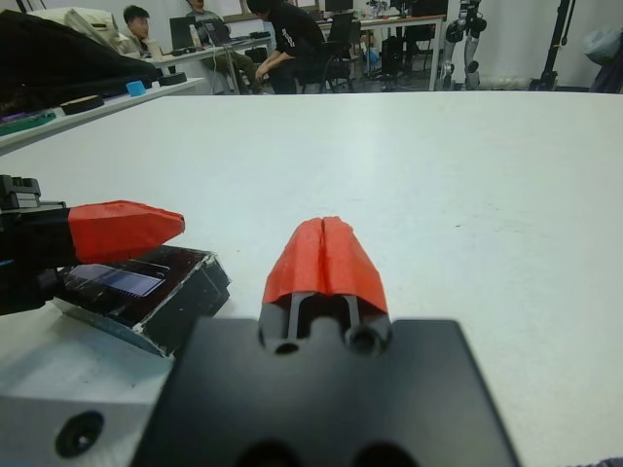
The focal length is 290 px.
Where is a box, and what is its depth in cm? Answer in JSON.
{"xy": [146, 301], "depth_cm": 14.0}
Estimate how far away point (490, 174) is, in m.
0.271
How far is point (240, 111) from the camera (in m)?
0.610
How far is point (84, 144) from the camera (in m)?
0.562
